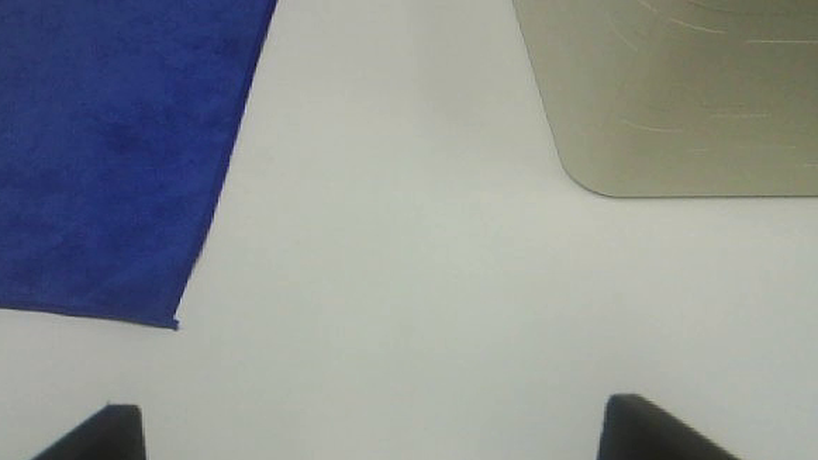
Question: How far in the gripper's pointing direction does the plush cloth at (83, 80) lie beyond the fingertips (metres)?
Answer: approximately 0.357 metres

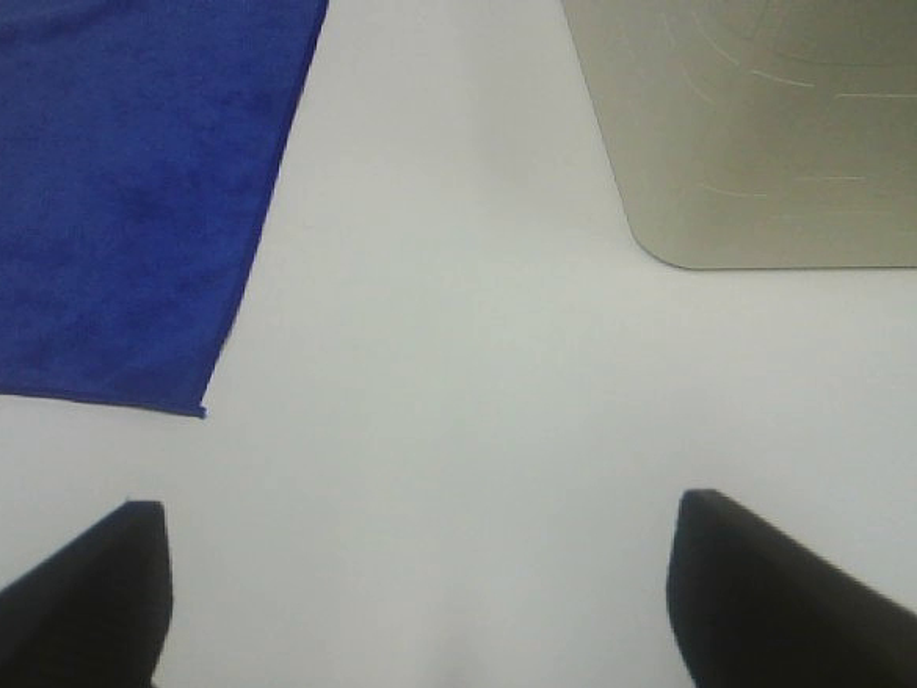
Question: How far in the gripper's pointing direction does the plush cloth at (99, 140) lie beyond the fingertips (metres)?
Answer: approximately 0.357 metres

